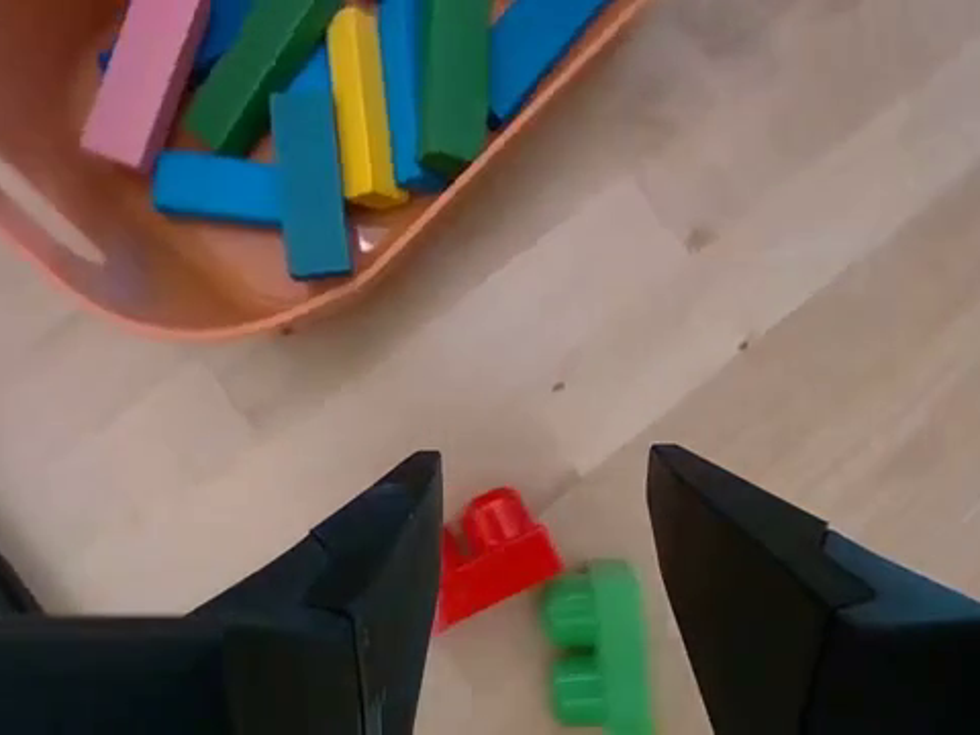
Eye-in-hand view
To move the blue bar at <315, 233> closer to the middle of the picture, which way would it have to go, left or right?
right

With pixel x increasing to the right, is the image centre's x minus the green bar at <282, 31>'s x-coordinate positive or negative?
positive

